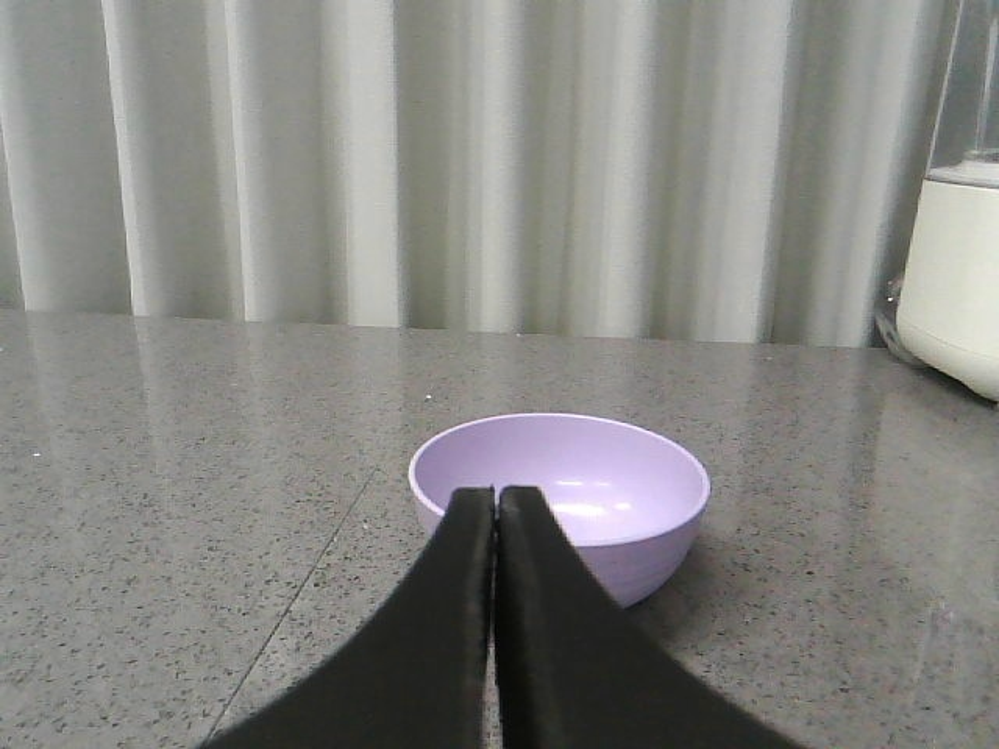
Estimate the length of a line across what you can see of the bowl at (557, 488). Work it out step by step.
Real span ≈ 13.2 cm
Endpoints: (429, 439), (692, 539)
Apparent span = √((692 − 429)² + (539 − 439)²) = 281 px
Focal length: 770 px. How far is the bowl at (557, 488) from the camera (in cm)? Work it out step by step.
Depth = focal length × real span / apparent span = 770 × 13.2 / 281 = 36.2 cm
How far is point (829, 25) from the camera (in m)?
0.709
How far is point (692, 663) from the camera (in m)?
0.309
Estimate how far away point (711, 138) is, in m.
0.739
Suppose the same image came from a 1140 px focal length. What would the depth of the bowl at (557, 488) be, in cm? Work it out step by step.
Depth = focal length × real span / apparent span = 1140 × 13.2 / 281 = 53.6 cm
